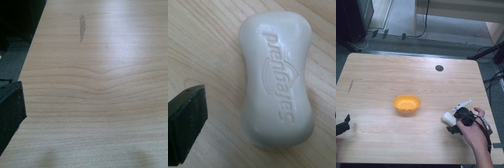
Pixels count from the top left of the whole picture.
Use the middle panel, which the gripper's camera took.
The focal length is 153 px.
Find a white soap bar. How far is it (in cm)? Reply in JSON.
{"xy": [276, 79], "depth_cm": 9.3}
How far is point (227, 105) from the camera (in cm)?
12.4
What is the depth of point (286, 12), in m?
0.099
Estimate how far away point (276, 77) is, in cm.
9.3
